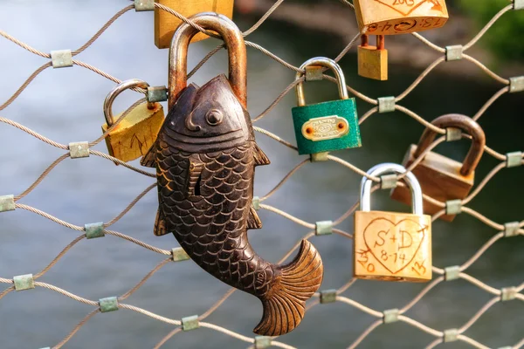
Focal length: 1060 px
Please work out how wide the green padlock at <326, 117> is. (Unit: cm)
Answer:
I'd say 3.5 cm.
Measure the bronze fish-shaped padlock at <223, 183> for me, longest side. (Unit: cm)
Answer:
About 14.9 cm.
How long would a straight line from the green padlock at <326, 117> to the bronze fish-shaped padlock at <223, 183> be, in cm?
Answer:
Just about 9.8 cm.
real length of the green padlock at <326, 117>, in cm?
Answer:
Best guess, 5.5 cm.
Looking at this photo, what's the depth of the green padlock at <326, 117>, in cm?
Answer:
The camera is 56.6 cm from the green padlock at <326, 117>.
